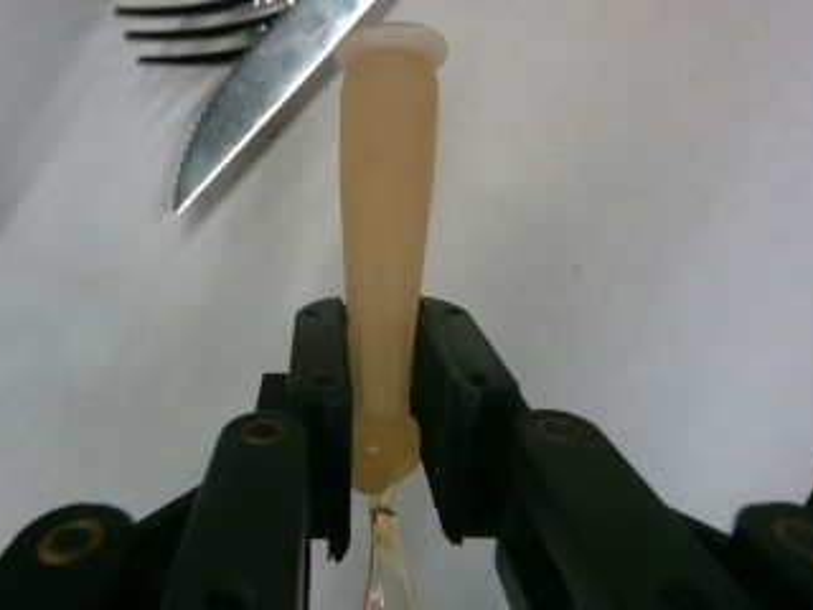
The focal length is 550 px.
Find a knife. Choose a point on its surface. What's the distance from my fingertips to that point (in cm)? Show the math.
Where the fingertips would meet: at (379, 342), depth: about 11.4 cm
Knife: at (290, 52), depth: about 12.9 cm
Forward = object depth - fingertip depth = 12.9 - 11.4 = 1.5 cm
Right of the fingertips: about -1.9 cm
Down from the fingertips: about -6.7 cm
Total distance = sqrt(forward^2 + right^2 + down^2) = sqrt(1.5^2 + (-1.9)^2 + (-6.7)^2) = 7.1 cm
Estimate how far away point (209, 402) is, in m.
0.130
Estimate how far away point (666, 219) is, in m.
0.143
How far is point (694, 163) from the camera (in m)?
0.144
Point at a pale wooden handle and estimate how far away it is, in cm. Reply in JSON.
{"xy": [389, 57], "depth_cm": 7.9}
